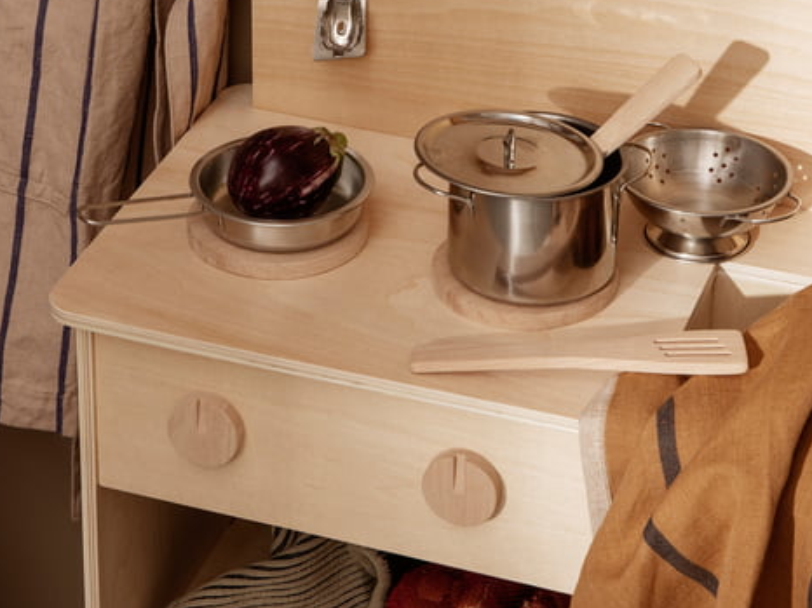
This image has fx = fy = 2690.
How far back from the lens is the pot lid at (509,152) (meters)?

1.59 m

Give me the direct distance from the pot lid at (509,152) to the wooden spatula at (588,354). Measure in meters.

0.13 m

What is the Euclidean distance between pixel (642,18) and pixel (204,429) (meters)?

0.38 m

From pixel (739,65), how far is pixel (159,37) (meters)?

0.39 m

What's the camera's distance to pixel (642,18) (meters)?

1.70 m

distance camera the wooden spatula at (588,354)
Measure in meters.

1.54 m

